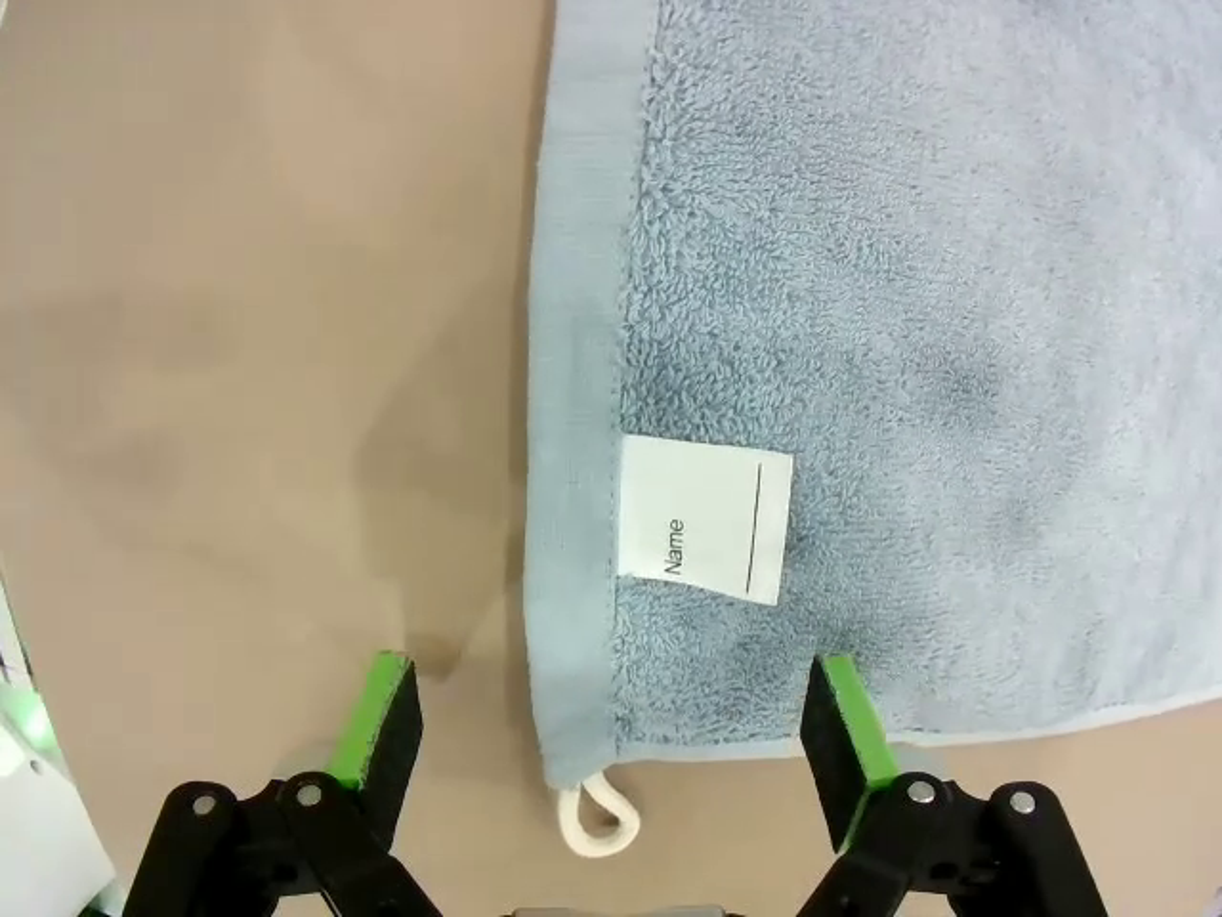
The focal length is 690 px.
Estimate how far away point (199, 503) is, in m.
0.135
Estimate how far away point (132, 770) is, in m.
0.159
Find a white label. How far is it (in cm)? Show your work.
Position in the image: (705, 522)
Edges: (620, 510), (785, 529)
Size in pixels = √((785 − 620)² + (529 − 510)²) = 166 px
Physical size ≈ 3.4 cm
Depth = focal length × physical size / size in pixels = 690 × 3.4 / 166 = 14.1 cm
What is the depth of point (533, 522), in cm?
14.0
